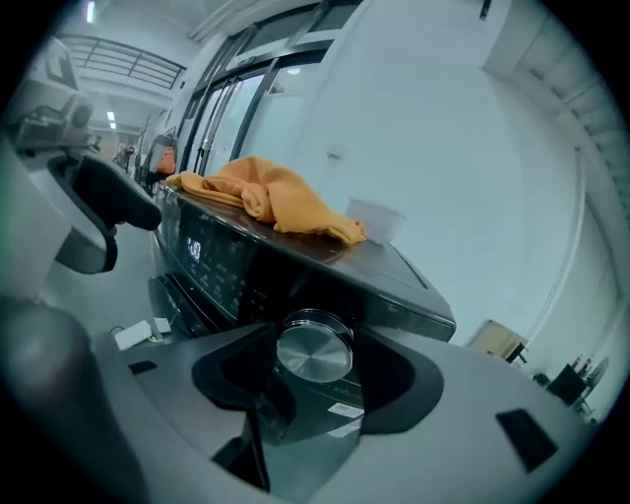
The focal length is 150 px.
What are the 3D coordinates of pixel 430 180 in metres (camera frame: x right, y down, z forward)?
(0.623, -0.375, 0.630)

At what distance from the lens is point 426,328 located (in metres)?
0.090

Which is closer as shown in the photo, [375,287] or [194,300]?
[375,287]

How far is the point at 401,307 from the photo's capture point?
95mm

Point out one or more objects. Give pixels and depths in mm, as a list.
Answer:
- dial (315, 352): 96 mm

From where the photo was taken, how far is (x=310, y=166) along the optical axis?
89.7cm

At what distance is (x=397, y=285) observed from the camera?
12.9cm

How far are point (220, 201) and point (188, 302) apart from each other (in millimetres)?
163

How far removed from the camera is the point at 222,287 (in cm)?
14.2

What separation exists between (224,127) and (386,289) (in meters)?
2.733

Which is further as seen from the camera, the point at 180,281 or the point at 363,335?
the point at 180,281

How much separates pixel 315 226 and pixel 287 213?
0.093ft

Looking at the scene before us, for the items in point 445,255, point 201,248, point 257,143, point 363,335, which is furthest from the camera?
point 257,143

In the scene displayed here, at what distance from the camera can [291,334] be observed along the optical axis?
100 mm

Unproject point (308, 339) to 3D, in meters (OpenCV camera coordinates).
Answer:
(-0.004, 0.063, 0.097)

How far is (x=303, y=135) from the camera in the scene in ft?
2.856

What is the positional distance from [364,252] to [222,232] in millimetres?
160

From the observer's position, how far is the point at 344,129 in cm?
76.3
